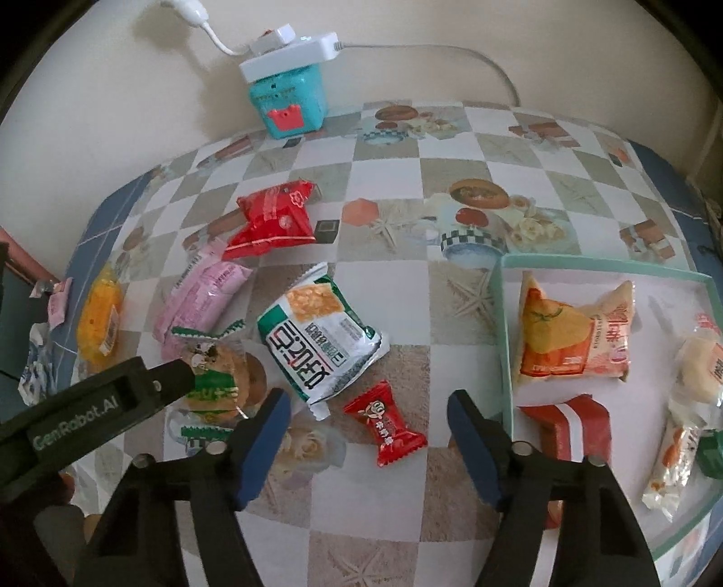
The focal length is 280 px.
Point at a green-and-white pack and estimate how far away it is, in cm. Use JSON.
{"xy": [321, 343], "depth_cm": 14.9}
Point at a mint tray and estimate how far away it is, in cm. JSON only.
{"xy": [506, 325], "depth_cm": 13.2}
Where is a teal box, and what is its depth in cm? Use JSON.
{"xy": [289, 101], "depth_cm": 23.6}
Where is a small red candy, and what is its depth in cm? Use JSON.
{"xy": [384, 422], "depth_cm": 13.9}
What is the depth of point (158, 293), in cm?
22.3
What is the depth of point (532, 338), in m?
0.13
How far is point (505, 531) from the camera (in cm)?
4.2
